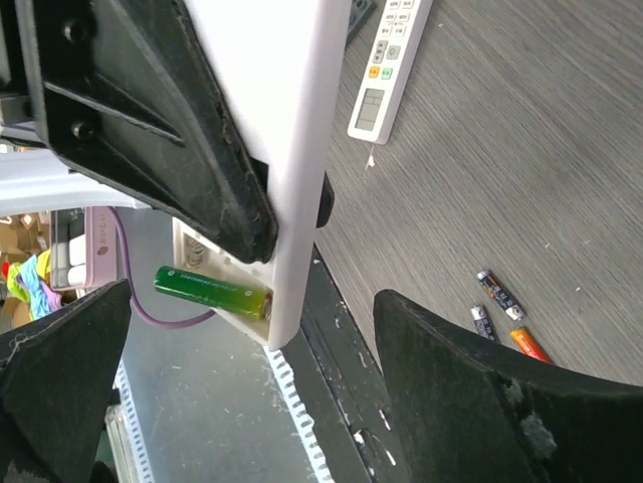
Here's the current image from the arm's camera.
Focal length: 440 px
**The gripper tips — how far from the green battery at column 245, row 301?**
0.006 m

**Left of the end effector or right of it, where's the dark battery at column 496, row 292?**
Right

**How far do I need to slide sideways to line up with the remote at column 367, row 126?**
Right: 0.102 m

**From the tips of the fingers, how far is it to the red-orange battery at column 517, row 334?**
0.254 m

